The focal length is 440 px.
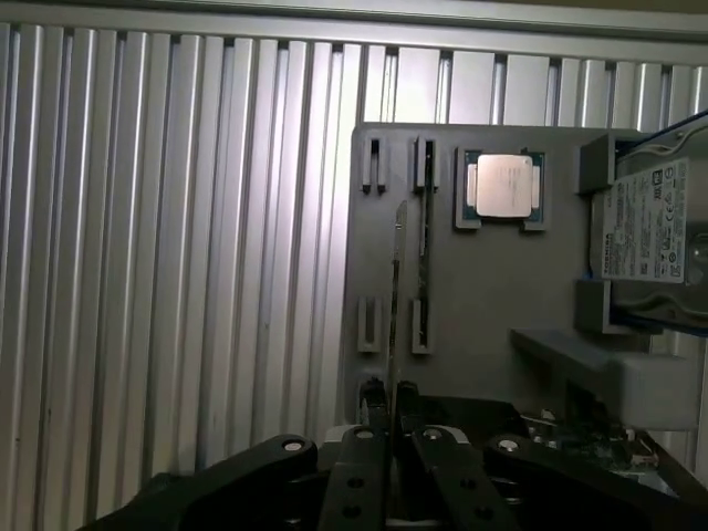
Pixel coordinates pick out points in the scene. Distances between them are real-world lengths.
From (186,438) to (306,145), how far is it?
0.23 meters

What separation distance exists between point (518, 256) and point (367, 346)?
0.405 feet

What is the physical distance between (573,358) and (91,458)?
33.4cm

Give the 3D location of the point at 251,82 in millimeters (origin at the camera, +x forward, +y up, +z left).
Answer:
(318, 138, 74)

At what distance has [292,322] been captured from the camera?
316mm

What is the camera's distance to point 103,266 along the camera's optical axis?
12.53 inches

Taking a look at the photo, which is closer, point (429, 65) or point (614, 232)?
point (614, 232)

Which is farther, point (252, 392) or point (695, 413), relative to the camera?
point (252, 392)

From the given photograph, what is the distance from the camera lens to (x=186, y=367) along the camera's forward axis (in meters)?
0.32

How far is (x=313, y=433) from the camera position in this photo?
0.32 metres

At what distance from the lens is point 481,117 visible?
0.31 meters

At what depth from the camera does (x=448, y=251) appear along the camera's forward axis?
306 mm

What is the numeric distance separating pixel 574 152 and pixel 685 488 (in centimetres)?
21.2

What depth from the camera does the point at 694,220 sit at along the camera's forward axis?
0.20 m

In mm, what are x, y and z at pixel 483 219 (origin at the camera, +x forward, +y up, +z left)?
(305, 36, -92)

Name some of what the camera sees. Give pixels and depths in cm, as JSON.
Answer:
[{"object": "CPU", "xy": [505, 187], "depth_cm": 29.2}, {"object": "slatted aluminium table", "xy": [166, 278], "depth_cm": 31.7}, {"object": "grey holder tray", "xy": [475, 298], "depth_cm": 30.6}, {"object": "hard drive", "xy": [658, 232], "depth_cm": 22.6}, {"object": "ram", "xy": [395, 278], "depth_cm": 30.6}]

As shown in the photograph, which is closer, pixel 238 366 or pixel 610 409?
pixel 610 409

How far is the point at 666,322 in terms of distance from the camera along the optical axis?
0.23 meters
